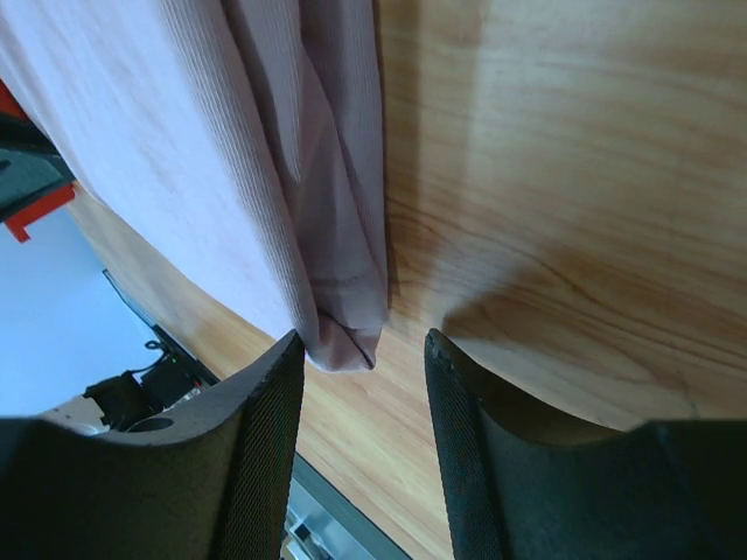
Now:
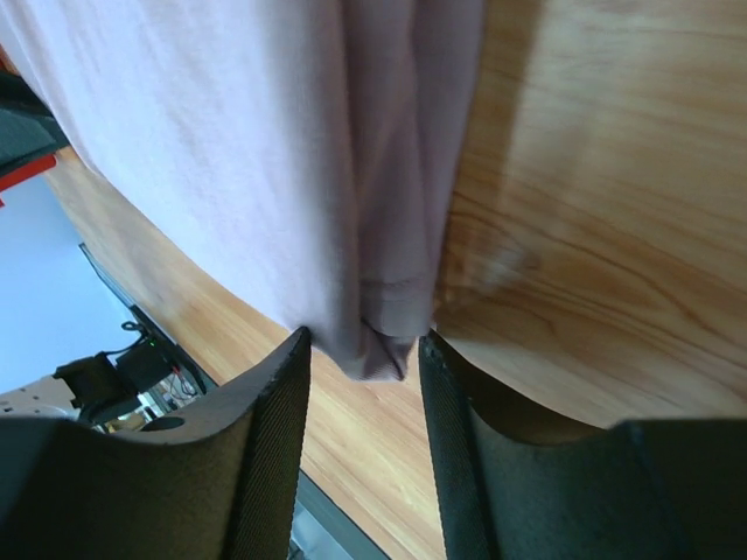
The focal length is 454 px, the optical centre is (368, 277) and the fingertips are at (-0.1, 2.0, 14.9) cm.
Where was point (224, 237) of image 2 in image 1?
[200, 251]
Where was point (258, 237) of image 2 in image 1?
[223, 248]
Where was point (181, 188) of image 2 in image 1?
[161, 212]
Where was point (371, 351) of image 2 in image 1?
[337, 342]
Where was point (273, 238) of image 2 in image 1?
[234, 248]
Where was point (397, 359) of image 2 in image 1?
[364, 350]
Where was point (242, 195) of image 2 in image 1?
[205, 214]
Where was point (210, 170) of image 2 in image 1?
[179, 196]
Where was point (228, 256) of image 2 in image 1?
[207, 267]
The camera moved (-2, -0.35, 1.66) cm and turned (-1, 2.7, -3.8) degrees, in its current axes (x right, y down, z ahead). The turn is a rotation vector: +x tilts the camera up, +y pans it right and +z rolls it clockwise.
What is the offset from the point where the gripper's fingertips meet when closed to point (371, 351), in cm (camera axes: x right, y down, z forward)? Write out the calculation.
Match in image 1: (337, 342)
Lens distortion: small
With the camera's turn undone = (337, 342) rotated by (1, -2.7, 3.8) degrees = (312, 331)
Parallax in x = 312 - 371 = -59 px
Pixels from centre = 312 - 368 = -56 px
Depth = (focal length * move right - pixels from centre * move ahead) / parallax = (454 * (-2) - (-56) * 1.66) / (-59) = (-908 - (-92.96)) / (-59) = -815.04 / (-59) = 13.8 cm
Right of the camera = (x - centre x) * depth / focal length = (371 - 368) * 13.8 / 454 = 0.1 cm
Down from the camera = (y - centre y) * depth / focal length = (351 - 277) * 13.8 / 454 = 2.2 cm
Offset = (right, down, depth) - fingertips = (0.1, 2.2, 13.8) - (-0.1, 2.0, 14.9) = (0.2, 0.2, -1.1) cm
Between the fingers? yes
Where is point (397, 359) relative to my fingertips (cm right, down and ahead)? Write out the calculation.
Match in image 1: (364, 350)
Lens distortion: small
With the camera's turn undone = (364, 350) rotated by (1, -2.7, 3.8) degrees = (338, 341)
Parallax in x = 338 - 397 = -59 px
Pixels from centre = 338 - 368 = -30 px
Depth = (focal length * move right - pixels from centre * move ahead) / parallax = (454 * (-2) - (-30) * 1.66) / (-59) = (-908 - (-49.8)) / (-59) = -858.2 / (-59) = 14.5 cm
Right of the camera = (x - centre x) * depth / focal length = (397 - 368) * 14.5 / 454 = 0.9 cm
Down from the camera = (y - centre y) * depth / focal length = (359 - 277) * 14.5 / 454 = 2.6 cm
Offset = (right, down, depth) - fingertips = (0.9, 2.6, 14.5) - (-0.1, 2.0, 14.9) = (1.0, 0.6, -0.4) cm
Between the fingers? yes
